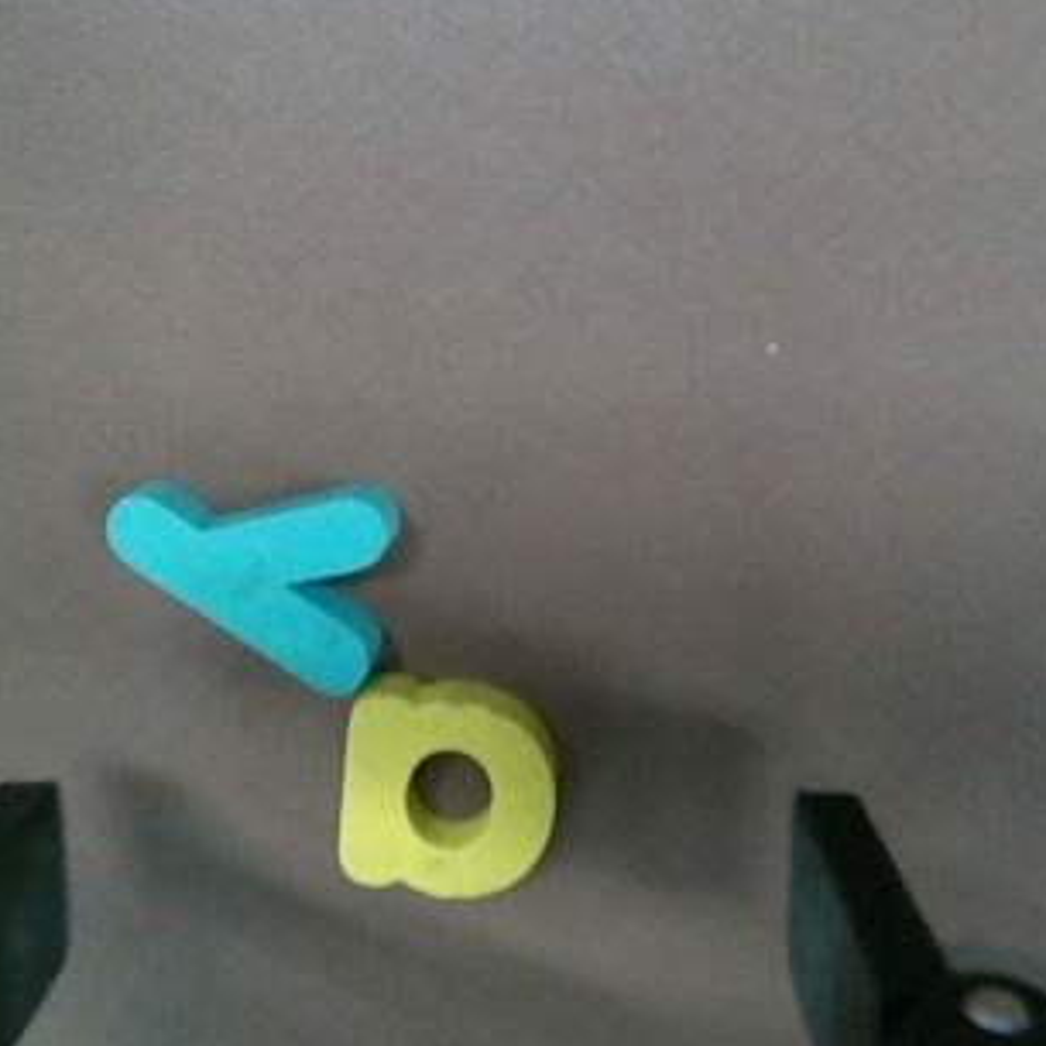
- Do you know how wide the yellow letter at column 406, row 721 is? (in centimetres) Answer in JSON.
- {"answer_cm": 2.5}
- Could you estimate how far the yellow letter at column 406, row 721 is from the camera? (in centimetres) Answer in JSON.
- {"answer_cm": 15.4}
